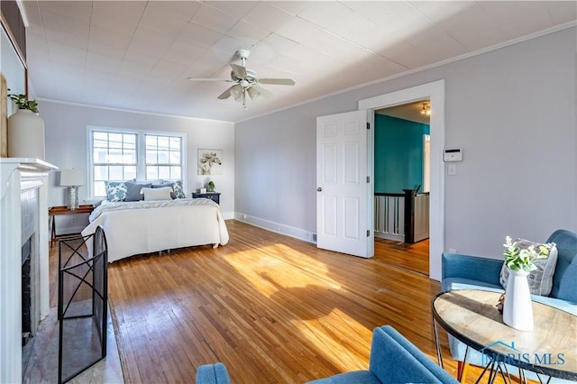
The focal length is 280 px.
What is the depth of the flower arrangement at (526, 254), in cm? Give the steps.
Opposite edges: (503, 243), (551, 251)
True size ≈ 21.1 cm
Apparent size = √((551 − 503)² + (251 − 243)²) = 49 px
Depth = focal length × true size ÷ apparent size = 280 × 21.1 ÷ 49 = 120.6 cm
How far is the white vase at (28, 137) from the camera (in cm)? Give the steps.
Opposite edges: (26, 109), (26, 158)
True size ≈ 26.6 cm
Apparent size = 158 − 109 = 49 px
Depth = focal length × true size ÷ apparent size = 280 × 26.6 ÷ 49 = 152.0 cm
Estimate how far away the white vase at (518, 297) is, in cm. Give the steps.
Opposite edges: (519, 270), (519, 330)
True size ≈ 25.7 cm
Apparent size = 330 − 270 = 60 px
Depth = focal length × true size ÷ apparent size = 280 × 25.7 ÷ 60 = 119.9 cm
